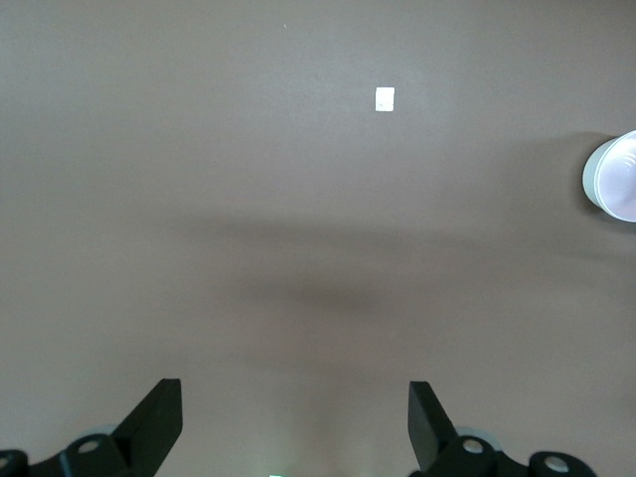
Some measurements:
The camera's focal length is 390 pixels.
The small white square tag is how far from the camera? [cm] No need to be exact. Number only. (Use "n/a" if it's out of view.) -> 52
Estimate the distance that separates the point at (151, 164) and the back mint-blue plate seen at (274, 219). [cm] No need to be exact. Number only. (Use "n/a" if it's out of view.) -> n/a
